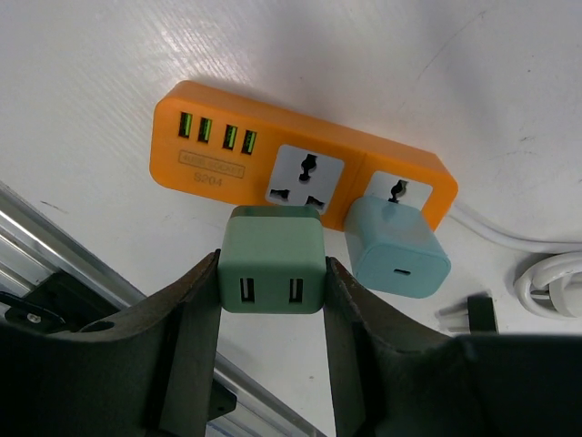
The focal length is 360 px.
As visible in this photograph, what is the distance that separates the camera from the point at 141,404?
66 millimetres

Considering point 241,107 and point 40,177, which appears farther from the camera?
point 40,177

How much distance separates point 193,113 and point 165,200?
79 millimetres

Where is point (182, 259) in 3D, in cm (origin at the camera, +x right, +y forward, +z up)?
(-7.6, 25.2, -2.8)

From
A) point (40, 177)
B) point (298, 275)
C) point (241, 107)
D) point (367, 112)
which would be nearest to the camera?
point (298, 275)

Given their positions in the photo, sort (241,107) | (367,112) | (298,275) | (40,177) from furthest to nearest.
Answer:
(40,177) → (367,112) → (241,107) → (298,275)

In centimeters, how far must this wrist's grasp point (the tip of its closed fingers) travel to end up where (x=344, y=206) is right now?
6.1

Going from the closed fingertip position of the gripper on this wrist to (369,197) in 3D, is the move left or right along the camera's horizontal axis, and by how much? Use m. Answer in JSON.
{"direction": "right", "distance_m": 0.048}

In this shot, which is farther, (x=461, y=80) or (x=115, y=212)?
(x=115, y=212)

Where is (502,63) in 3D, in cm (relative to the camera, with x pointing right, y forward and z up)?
(10.9, 18.1, 8.1)

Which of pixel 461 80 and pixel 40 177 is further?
pixel 40 177

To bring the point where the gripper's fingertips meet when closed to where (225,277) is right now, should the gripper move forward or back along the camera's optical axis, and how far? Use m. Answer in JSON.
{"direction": "back", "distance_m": 0.021}

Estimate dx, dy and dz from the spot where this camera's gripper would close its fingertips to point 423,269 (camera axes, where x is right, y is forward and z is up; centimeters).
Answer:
(6.6, 1.1, -0.4)

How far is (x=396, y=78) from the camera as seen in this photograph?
186 millimetres

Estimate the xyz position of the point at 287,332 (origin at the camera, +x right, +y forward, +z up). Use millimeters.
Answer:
(-2, 291, -91)

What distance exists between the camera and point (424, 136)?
20.2cm

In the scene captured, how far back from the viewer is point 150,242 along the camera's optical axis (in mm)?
243

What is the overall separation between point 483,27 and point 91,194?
0.239 m

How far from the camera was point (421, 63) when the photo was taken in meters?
0.181

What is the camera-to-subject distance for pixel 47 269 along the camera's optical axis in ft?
0.844

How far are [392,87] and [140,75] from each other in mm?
133

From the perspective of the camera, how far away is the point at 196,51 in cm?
17.9

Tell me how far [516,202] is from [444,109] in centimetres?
8.3

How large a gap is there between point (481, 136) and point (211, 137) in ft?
0.494

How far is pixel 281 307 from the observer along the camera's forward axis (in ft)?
0.448

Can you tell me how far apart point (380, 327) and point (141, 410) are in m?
0.051

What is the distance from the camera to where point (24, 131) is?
20.2cm
